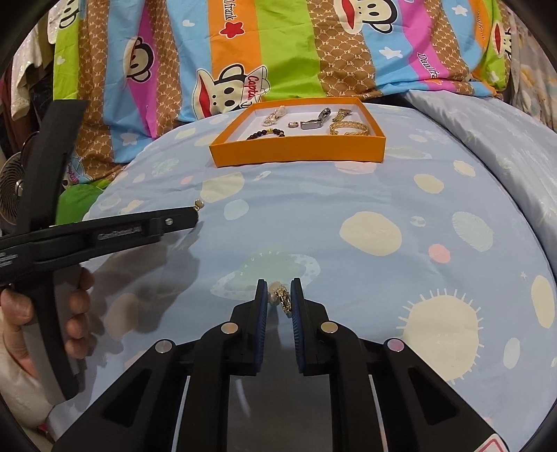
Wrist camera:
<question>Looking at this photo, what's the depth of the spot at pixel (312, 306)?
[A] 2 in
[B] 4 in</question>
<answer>[B] 4 in</answer>
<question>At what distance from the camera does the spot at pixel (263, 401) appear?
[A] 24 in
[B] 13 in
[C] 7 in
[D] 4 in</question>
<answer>[D] 4 in</answer>
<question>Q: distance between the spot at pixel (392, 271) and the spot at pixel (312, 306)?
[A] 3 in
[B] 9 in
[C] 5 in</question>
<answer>[A] 3 in</answer>
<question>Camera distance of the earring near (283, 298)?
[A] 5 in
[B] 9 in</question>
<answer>[A] 5 in</answer>
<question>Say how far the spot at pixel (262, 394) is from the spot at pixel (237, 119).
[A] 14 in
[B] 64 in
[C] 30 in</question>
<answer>[A] 14 in</answer>
